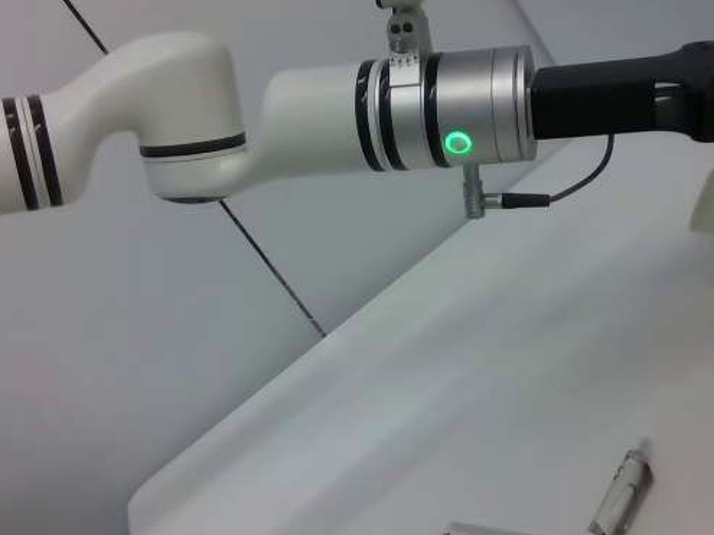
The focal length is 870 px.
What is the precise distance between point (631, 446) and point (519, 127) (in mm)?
165

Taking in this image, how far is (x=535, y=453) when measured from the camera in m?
0.469

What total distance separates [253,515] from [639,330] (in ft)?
0.976

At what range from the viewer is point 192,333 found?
83.5 centimetres

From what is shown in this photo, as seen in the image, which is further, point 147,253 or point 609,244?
point 147,253

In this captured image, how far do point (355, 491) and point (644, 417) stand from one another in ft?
0.660

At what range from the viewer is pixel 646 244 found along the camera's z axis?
0.605 m

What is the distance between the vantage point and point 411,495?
512 millimetres

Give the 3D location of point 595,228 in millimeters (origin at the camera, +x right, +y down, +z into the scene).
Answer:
(188, -31, 685)

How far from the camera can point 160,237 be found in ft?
2.684

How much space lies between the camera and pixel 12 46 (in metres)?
0.769

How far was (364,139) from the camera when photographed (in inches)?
17.29

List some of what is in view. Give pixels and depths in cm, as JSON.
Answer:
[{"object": "pen", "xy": [620, 491], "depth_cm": 38.7}]

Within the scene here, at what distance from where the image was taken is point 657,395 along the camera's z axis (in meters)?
0.446

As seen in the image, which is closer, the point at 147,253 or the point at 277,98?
the point at 277,98

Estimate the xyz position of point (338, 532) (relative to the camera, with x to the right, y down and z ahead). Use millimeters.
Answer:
(-11, 160, 528)

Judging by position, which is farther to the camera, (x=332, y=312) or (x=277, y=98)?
(x=332, y=312)

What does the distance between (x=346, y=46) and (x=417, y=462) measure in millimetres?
463
